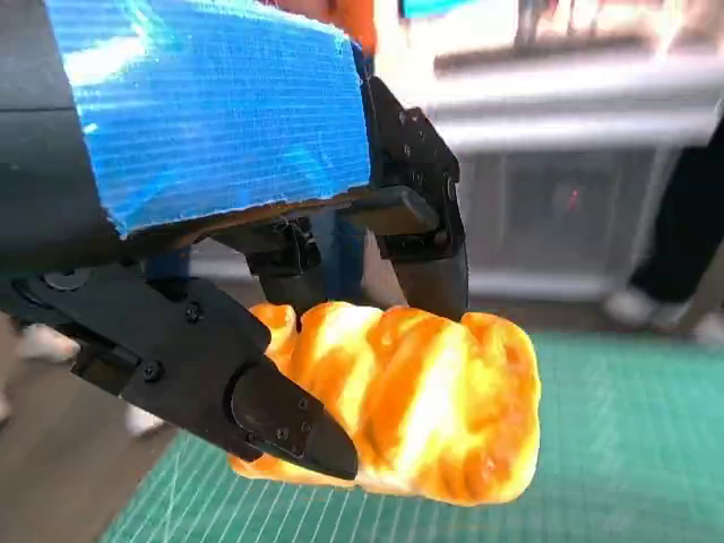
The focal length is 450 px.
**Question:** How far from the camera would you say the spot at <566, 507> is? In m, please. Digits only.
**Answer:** 0.220

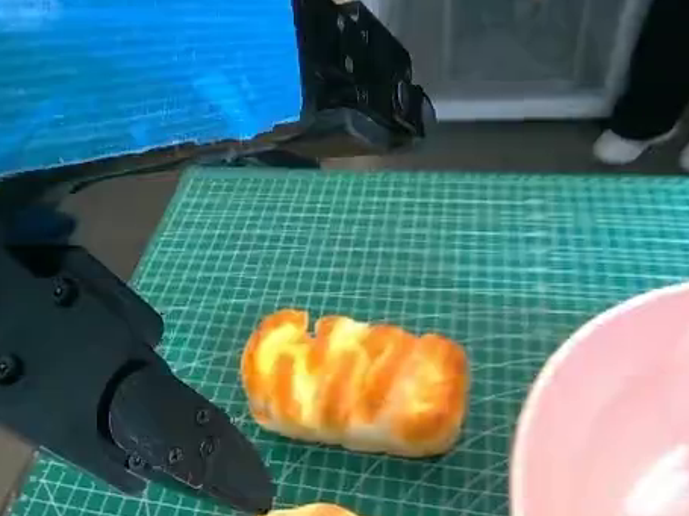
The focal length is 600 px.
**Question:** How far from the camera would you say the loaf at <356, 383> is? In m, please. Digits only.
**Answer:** 0.280

